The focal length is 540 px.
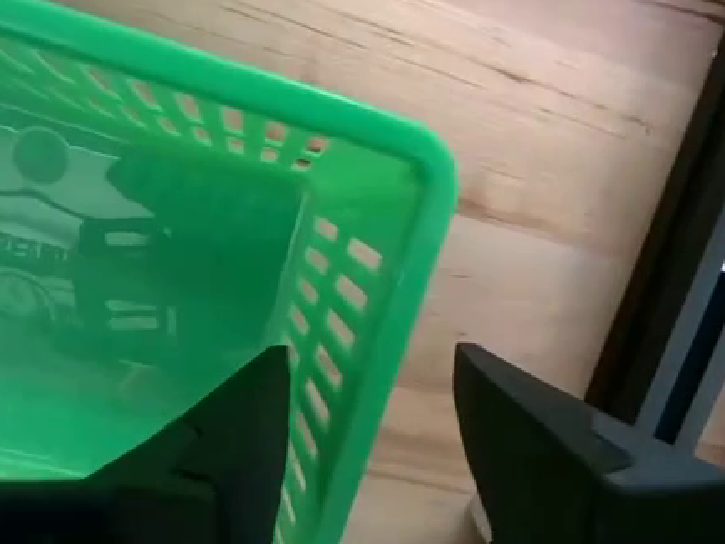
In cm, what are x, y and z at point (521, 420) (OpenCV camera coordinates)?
(2.2, 2.1, 7.8)

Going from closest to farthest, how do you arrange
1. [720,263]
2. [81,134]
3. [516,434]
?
[516,434] < [81,134] < [720,263]

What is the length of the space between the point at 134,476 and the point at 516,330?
0.116m

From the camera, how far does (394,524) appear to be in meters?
0.158

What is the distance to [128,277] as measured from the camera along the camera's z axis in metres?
0.132

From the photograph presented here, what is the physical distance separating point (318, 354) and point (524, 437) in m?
0.047

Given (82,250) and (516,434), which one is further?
(82,250)

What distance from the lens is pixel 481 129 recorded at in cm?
13.9

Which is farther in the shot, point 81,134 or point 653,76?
point 653,76

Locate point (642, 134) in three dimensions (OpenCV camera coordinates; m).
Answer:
(0.073, -0.036, 0.146)

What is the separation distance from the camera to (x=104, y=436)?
13.4 cm

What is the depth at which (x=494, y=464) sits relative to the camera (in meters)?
0.088

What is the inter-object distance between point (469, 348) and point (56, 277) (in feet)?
0.328

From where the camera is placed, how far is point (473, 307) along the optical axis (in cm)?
14.8

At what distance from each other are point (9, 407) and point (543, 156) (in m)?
0.148

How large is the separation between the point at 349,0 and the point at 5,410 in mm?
129

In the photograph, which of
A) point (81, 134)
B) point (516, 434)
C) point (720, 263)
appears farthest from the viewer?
point (720, 263)

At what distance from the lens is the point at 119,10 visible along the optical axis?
0.120 meters

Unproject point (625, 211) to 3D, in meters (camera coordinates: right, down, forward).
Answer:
(0.070, -0.016, 0.150)

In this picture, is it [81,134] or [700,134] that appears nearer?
[81,134]

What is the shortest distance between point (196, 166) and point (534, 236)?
89 mm

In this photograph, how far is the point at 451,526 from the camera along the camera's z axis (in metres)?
0.161

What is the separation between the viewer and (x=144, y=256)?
13.0 centimetres
